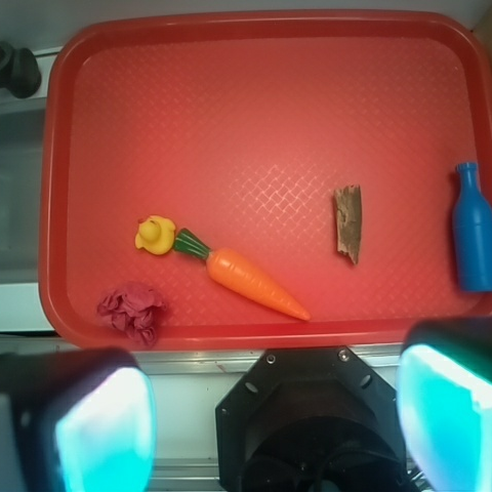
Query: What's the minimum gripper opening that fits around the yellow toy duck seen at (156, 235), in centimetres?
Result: Approximately 3.0 cm.
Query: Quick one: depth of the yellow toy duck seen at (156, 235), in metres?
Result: Looks like 0.281 m.
